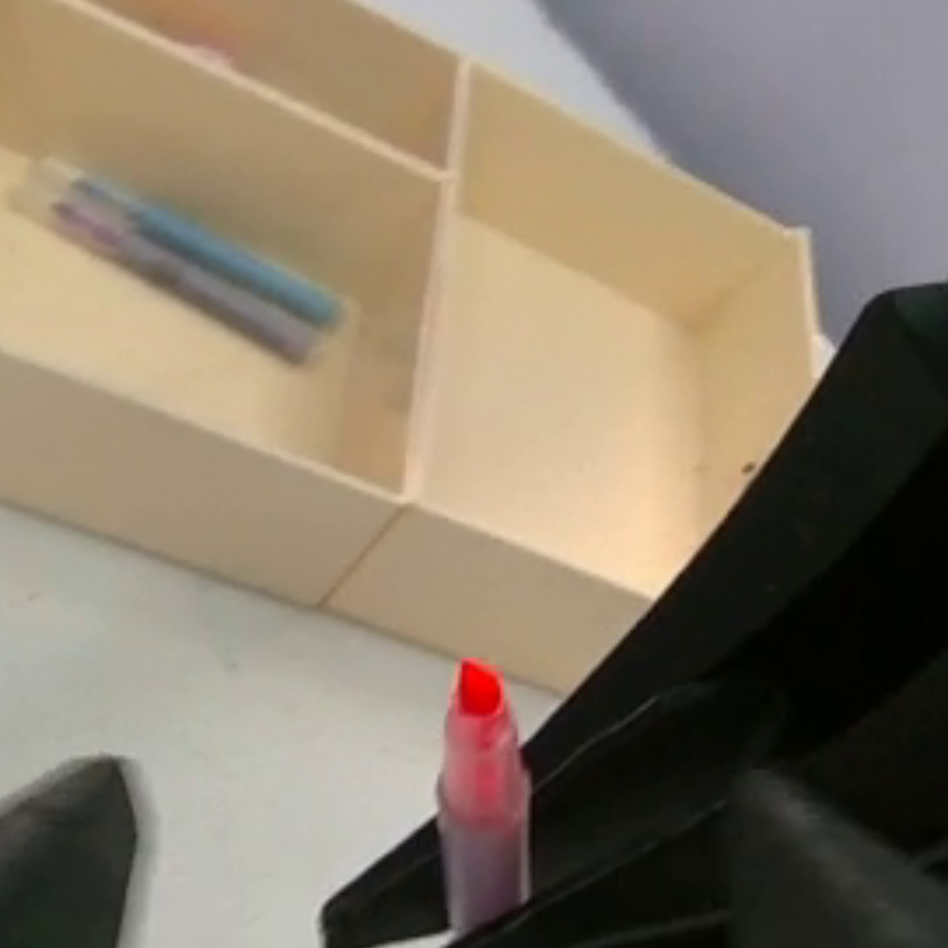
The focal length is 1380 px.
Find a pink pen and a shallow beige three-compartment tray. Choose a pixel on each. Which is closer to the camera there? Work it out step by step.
Pink pen: pixel (484, 771), depth ≈ 15.2 cm
Shallow beige three-compartment tray: pixel (568, 358), depth ≈ 58.8 cm
Depths: 15.2 < 58.8
Answer: pink pen
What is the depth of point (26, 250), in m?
0.471
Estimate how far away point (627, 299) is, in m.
0.625
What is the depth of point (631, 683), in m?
0.184
